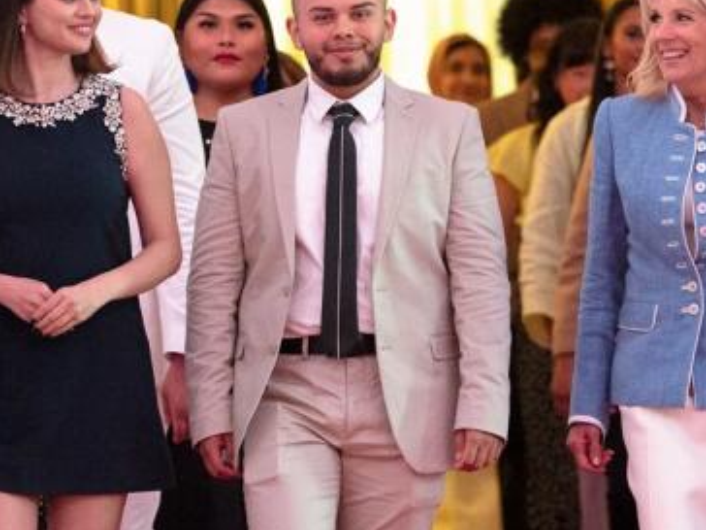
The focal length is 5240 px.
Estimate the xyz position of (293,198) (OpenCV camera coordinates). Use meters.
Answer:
(-0.10, -0.11, 9.08)

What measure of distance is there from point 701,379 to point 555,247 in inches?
150

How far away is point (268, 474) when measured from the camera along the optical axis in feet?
29.5

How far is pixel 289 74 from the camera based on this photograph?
12.4m

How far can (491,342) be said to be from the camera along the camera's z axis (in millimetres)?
9023

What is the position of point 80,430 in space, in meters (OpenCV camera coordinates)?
(-0.46, 0.28, 8.85)

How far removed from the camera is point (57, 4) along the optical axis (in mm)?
8966

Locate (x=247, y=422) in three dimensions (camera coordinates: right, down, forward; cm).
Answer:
(-18, 27, 901)

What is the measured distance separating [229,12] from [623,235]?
1843 millimetres

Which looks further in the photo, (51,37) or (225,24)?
(225,24)

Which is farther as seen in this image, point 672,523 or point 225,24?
point 225,24

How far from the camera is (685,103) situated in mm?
9436

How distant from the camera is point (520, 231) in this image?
14075mm

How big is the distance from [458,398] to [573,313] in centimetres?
265

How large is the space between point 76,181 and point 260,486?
611 mm

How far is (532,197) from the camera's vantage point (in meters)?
13.2

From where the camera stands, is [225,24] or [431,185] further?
[225,24]

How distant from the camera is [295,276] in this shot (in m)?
9.07

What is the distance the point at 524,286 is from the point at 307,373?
3959 mm

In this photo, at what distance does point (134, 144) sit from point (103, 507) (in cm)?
63

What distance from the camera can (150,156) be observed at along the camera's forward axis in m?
9.11
